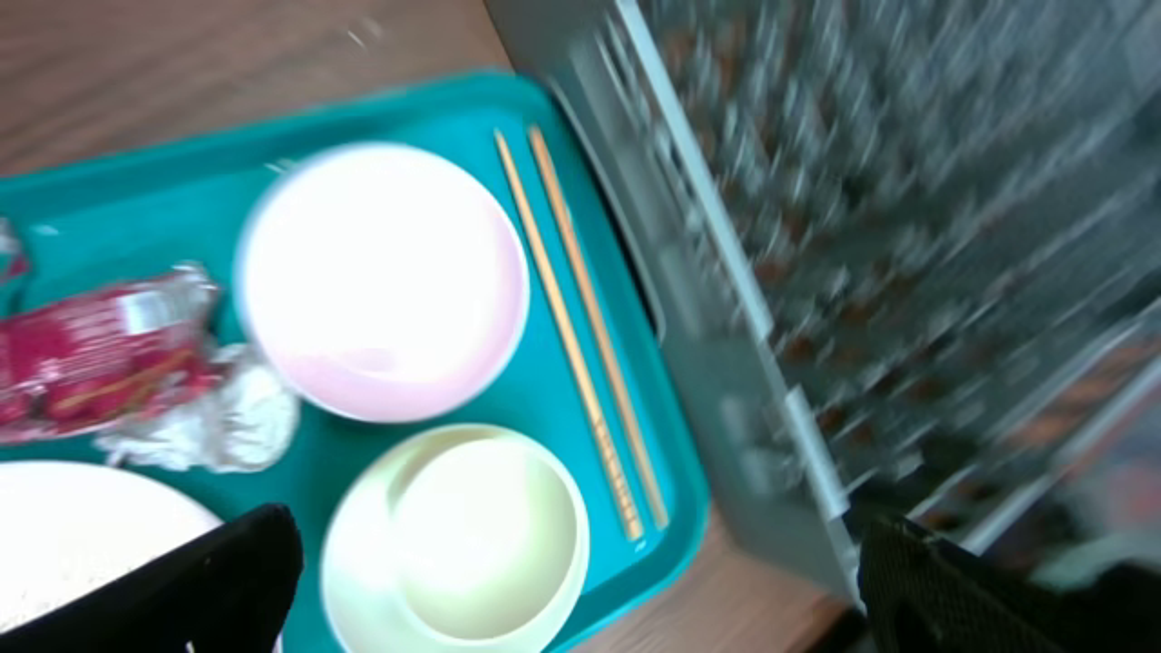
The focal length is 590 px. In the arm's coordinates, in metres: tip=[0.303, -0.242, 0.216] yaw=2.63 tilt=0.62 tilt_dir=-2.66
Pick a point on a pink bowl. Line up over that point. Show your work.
Pink bowl: pixel (381, 274)
Where the gripper would land: (436, 423)
Gap right in the image: about -0.022 m
Gap up in the image: about 0.067 m
Image right, in the arm's axes = (cos(yaw), sin(yaw)) = (cos(2.63), sin(2.63)) = (-0.872, 0.490)
Image up, in the arm's axes = (-sin(yaw), cos(yaw)) = (-0.490, -0.872)
Move = gap right * image right + gap up * image up = -0.022 * (-0.872, 0.490) + 0.067 * (-0.490, -0.872) = (-0.014, -0.069) m
Target = tip + move = (0.303, -0.242) + (-0.014, -0.069) = (0.289, -0.311) m
Length of the move = sqrt((-0.014)^2 + (-0.069)^2) = 0.070 m
Already lined up (within 0.02 m)? 0.070 >= 0.02, so no
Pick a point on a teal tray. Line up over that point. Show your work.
Teal tray: pixel (115, 216)
Where the gripper would land: (436, 423)
Gap right in the image: about -0.134 m
Gap up in the image: about 0.088 m
Image right, in the arm's axes = (cos(yaw), sin(yaw)) = (cos(2.63), sin(2.63)) = (-0.872, 0.490)
Image up, in the arm's axes = (-sin(yaw), cos(yaw)) = (-0.490, -0.872)
Move = gap right * image right + gap up * image up = -0.134 * (-0.872, 0.490) + 0.088 * (-0.490, -0.872) = (0.074, -0.142) m
Target = tip + move = (0.303, -0.242) + (0.074, -0.142) = (0.377, -0.384) m
Length of the move = sqrt(0.074^2 + (-0.142)^2) = 0.160 m
Already lined up (within 0.02 m)? 0.160 >= 0.02, so no
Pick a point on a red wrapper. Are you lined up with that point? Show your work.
Red wrapper: pixel (102, 363)
Where the gripper would land: (436, 423)
Gap right in the image: about -0.131 m
Gap up in the image: about 0.024 m
Image right, in the arm's axes = (cos(yaw), sin(yaw)) = (cos(2.63), sin(2.63)) = (-0.872, 0.490)
Image up, in the arm's axes = (-sin(yaw), cos(yaw)) = (-0.490, -0.872)
Move = gap right * image right + gap up * image up = -0.131 * (-0.872, 0.490) + 0.024 * (-0.490, -0.872) = (0.102, -0.085) m
Target = tip + move = (0.303, -0.242) + (0.102, -0.085) = (0.405, -0.327) m
Length of the move = sqrt(0.102^2 + (-0.085)^2) = 0.133 m
Lined up (within 0.02 m)? 0.133 >= 0.02, so no
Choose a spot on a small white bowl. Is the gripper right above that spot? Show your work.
Small white bowl: pixel (458, 537)
Where the gripper would land: (436, 423)
Gap right in the image: about 0.014 m
Gap up in the image: about -0.056 m
Image right, in the arm's axes = (cos(yaw), sin(yaw)) = (cos(2.63), sin(2.63)) = (-0.872, 0.490)
Image up, in the arm's axes = (-sin(yaw), cos(yaw)) = (-0.490, -0.872)
Move = gap right * image right + gap up * image up = 0.014 * (-0.872, 0.490) + (-0.056) * (-0.490, -0.872) = (0.015, 0.056) m
Target = tip + move = (0.303, -0.242) + (0.015, 0.056) = (0.318, -0.186) m
Length of the move = sqrt(0.015^2 + 0.056^2) = 0.058 m
Lined up (within 0.02 m)? 0.058 >= 0.02, so no
